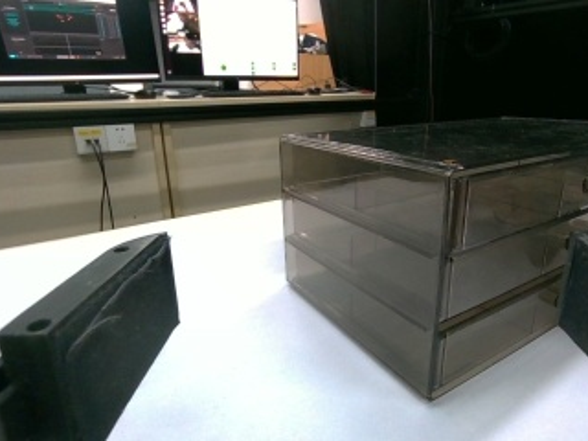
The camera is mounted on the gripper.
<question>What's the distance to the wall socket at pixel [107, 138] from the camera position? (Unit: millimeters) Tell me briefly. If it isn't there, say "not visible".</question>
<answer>Roughly 1035 mm from the viewpoint.</answer>
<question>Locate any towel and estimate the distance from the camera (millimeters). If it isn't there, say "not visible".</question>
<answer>not visible</answer>
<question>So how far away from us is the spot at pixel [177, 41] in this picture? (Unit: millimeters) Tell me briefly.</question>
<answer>It's roughly 1142 mm from the lens.</answer>
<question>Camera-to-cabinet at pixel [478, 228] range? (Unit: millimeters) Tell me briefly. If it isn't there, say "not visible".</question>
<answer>Somewhere near 160 mm.</answer>
